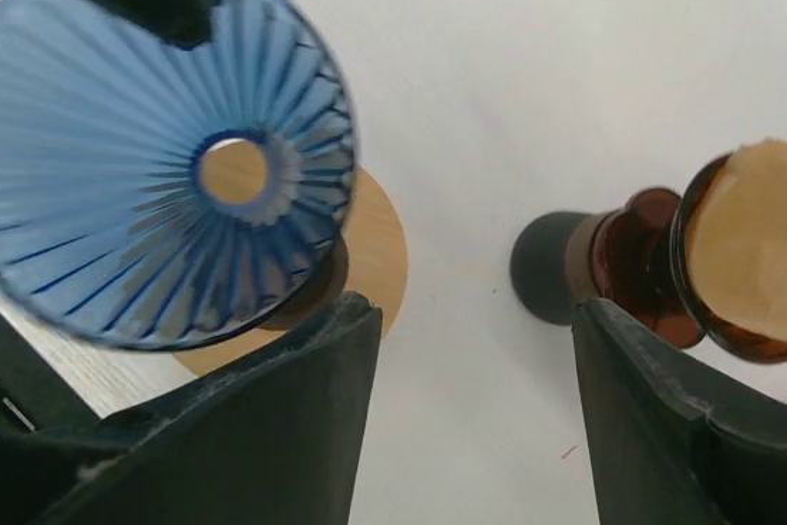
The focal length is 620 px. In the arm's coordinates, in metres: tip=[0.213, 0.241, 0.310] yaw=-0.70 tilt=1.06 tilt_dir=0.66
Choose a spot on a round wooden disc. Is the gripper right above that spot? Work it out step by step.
Round wooden disc: pixel (376, 239)
Going straight down, the gripper lands at: (329, 311)
Offset right in the picture ≈ 0.005 m
Offset up in the picture ≈ 0.033 m
Picture right, in the arm's axes = (cos(yaw), sin(yaw)) = (cos(-0.70), sin(-0.70)) = (0.765, -0.644)
Picture up, in the arm's axes = (-sin(yaw), cos(yaw)) = (0.644, 0.765)
Move = offset right × picture right + offset up × picture up = 0.005 × (0.765, -0.644) + 0.033 × (0.644, 0.765) = (0.025, 0.022) m
Goal = tip + move = (0.213, 0.241) + (0.025, 0.022) = (0.238, 0.263) m
Length of the move = √(0.025² + 0.022²) = 0.033 m
Lined up (within 0.02 m)? 0.033 ≥ 0.02, so no
